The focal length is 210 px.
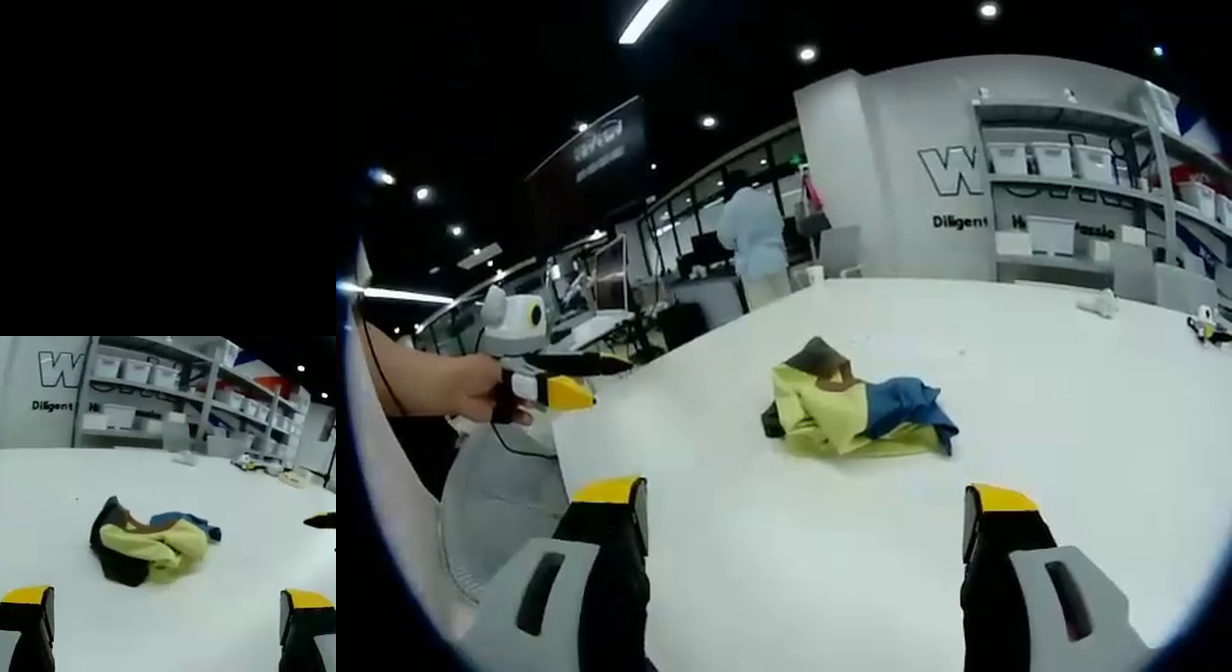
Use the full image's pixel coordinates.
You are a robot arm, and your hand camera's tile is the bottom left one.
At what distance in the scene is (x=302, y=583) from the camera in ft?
1.166

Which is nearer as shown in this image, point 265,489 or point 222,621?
point 222,621

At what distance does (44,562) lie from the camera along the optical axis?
293 millimetres

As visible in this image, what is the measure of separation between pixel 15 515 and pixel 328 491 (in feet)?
6.601

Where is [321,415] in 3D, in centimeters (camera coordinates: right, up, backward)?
(394.1, 225.0, -399.2)

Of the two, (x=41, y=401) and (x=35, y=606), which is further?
(x=41, y=401)

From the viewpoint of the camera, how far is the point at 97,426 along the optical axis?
6.528 ft

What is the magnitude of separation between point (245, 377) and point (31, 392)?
285.6 centimetres

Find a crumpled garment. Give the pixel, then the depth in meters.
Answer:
[144, 545], 0.311 meters

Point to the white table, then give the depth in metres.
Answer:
(26,519), 0.376 metres

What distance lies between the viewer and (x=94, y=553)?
0.346 metres

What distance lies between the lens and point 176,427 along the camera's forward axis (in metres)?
2.353

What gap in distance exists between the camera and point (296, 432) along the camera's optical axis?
12.785ft

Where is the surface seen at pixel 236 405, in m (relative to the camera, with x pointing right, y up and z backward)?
(1.007, 1.457, -2.765)

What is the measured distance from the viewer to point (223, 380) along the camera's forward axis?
2.959m

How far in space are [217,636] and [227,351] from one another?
316.3 centimetres

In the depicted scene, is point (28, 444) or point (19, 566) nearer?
point (19, 566)

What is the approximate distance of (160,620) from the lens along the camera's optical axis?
252mm

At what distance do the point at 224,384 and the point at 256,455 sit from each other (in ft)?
4.631
